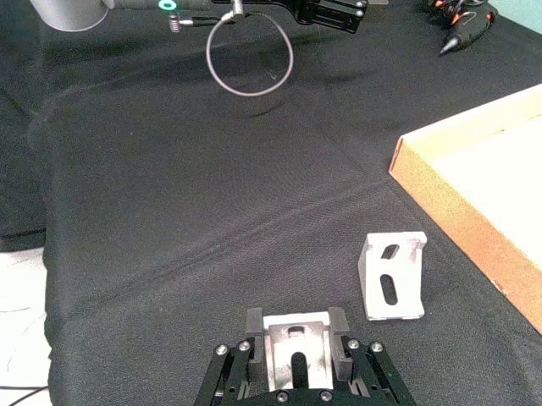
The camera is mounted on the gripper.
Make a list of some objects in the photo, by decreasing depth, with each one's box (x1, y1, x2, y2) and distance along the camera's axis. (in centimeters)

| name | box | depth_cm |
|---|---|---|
| black soldering iron | [440, 3, 499, 55] | 40.5 |
| cardboard box | [390, 85, 542, 333] | 28.4 |

